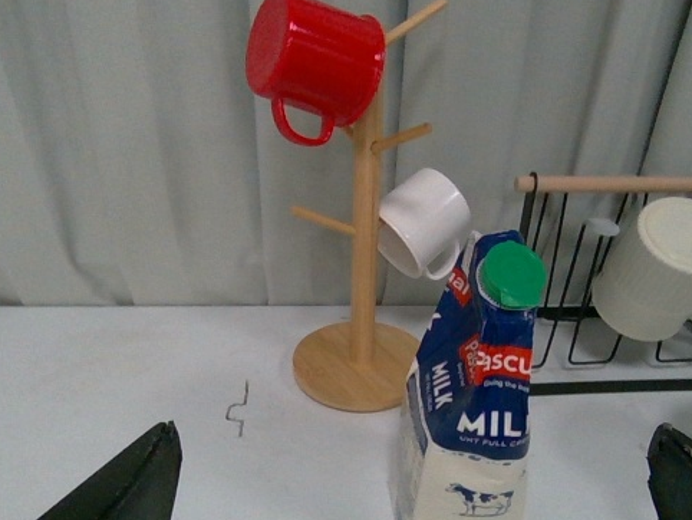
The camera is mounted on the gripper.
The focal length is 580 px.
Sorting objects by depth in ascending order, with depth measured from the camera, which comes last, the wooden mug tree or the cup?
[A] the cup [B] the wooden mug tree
B
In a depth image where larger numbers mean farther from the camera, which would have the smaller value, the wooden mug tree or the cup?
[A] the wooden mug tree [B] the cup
B
